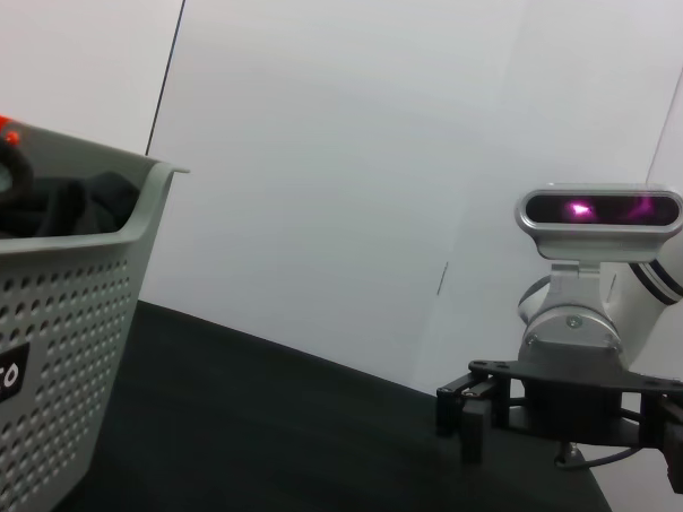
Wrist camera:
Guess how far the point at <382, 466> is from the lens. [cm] 61
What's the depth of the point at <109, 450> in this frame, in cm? 51
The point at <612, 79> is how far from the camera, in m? 0.78
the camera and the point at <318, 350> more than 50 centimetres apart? Yes
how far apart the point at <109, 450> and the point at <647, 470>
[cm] 61
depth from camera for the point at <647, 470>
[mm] 801
